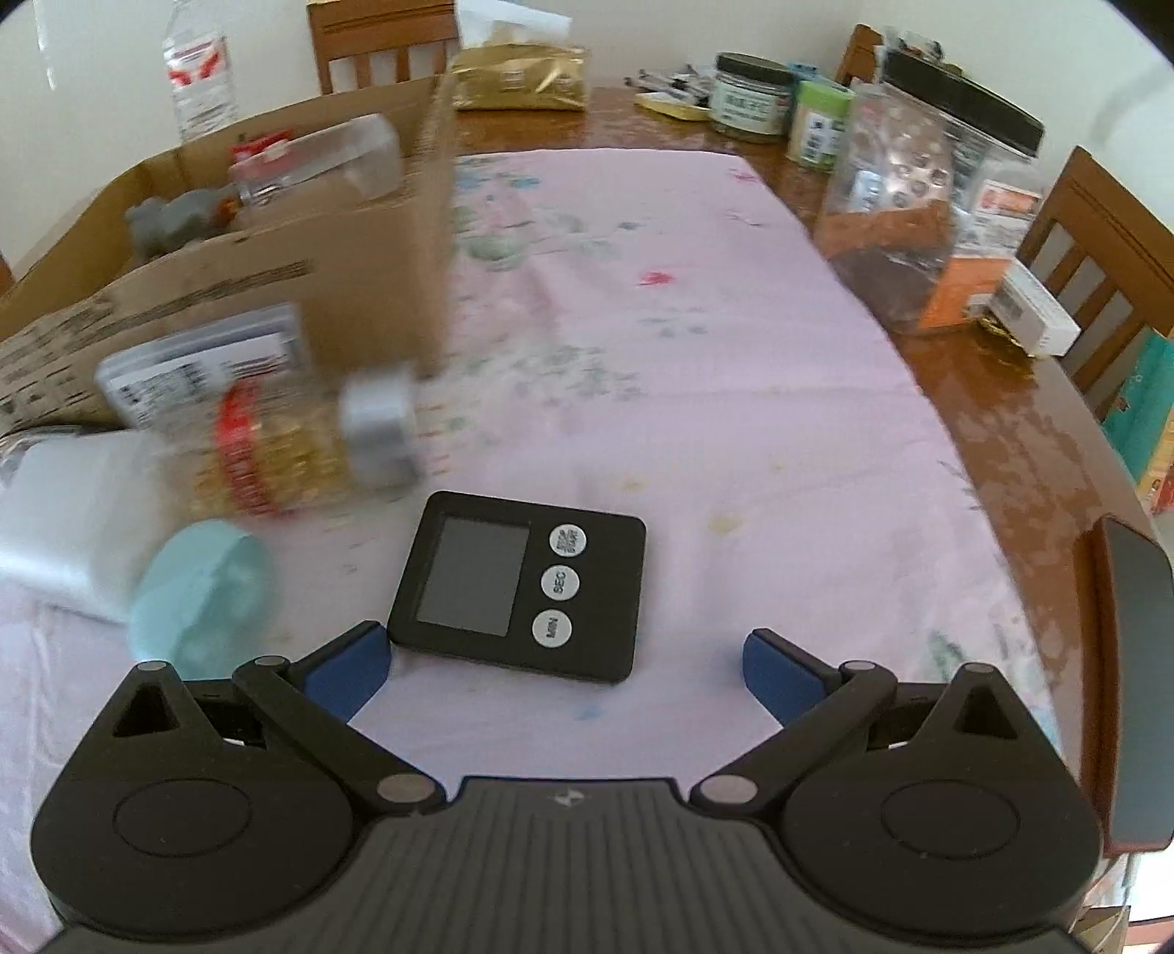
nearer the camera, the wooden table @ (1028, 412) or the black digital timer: black digital timer
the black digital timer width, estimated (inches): 3
